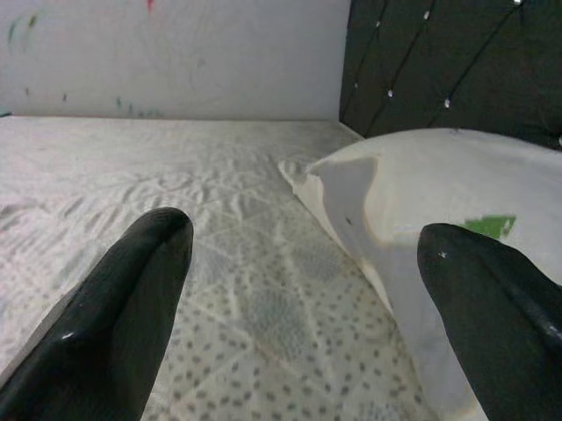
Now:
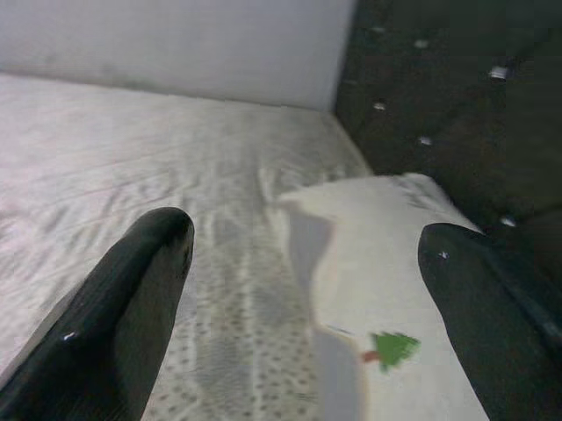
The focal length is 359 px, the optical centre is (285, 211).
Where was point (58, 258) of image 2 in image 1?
[76, 235]
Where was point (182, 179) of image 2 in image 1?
[200, 174]
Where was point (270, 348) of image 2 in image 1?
[322, 299]
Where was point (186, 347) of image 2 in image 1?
[227, 300]
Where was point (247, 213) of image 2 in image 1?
[272, 194]
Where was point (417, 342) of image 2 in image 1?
[514, 217]
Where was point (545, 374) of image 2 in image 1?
on the gripper
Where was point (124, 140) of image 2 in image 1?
[138, 150]
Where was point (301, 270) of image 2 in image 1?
[346, 211]
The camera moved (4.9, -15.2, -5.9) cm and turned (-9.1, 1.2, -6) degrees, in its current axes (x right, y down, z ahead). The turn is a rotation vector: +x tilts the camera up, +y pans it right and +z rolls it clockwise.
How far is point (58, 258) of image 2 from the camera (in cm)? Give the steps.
Same point in image 1: (76, 235)
Lens distortion: small
Without the rotation = (76, 235) rotated by (9.1, -1.2, 6) degrees = (66, 155)
Parallax in y = 155 - 258 = -103 px
Pixels from centre = 155 - 211 = -56 px
Depth = (focal length * move down - pixels from centre * move ahead) / parallax = (359 * (-15.2) - (-56) * (-5.9)) / (-103) = (-5456.8 - 330.4) / (-103) = -5787.2 / (-103) = 56.2 cm
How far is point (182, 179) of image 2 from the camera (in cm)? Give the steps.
Same point in image 1: (200, 174)
Lens distortion: small
Without the rotation = (200, 174) rotated by (9.1, -1.2, 6) degrees = (197, 105)
Parallax in y = 105 - 179 = -74 px
Pixels from centre = 105 - 211 = -106 px
Depth = (focal length * move down - pixels from centre * move ahead) / parallax = (359 * (-15.2) - (-106) * (-5.9)) / (-74) = (-5456.8 - 625.4) / (-74) = -6082.2 / (-74) = 82.2 cm
